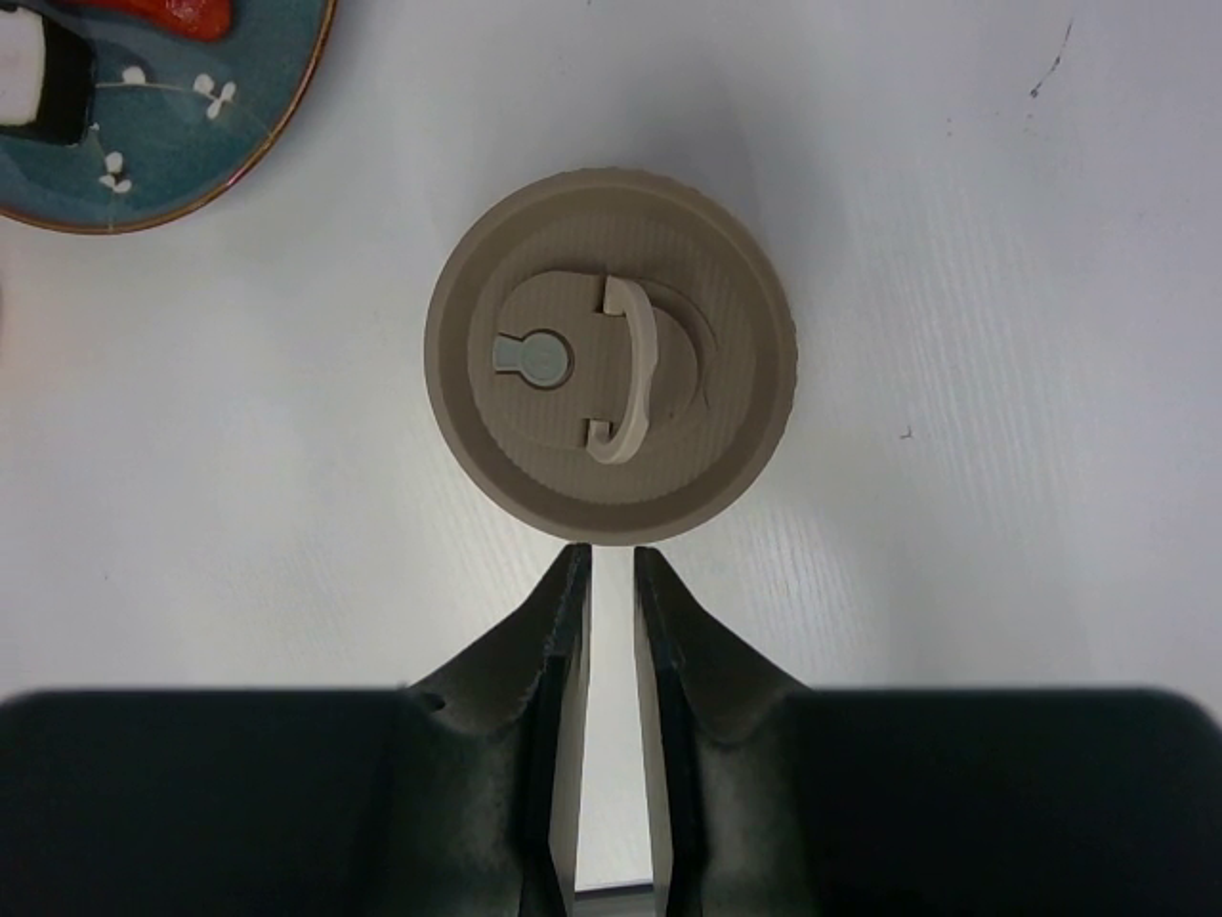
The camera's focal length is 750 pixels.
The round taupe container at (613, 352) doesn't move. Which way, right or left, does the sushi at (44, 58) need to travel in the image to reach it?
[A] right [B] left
A
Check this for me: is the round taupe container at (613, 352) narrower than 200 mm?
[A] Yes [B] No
A
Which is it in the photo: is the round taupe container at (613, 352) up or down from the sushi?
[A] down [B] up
A
